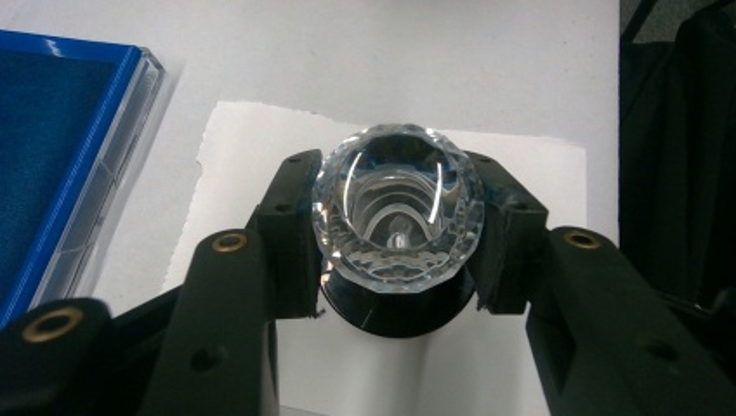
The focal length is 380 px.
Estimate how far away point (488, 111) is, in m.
0.148
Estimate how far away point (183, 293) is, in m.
0.063
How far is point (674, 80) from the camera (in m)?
0.225
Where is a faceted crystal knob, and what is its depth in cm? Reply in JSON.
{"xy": [396, 193], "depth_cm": 9.4}
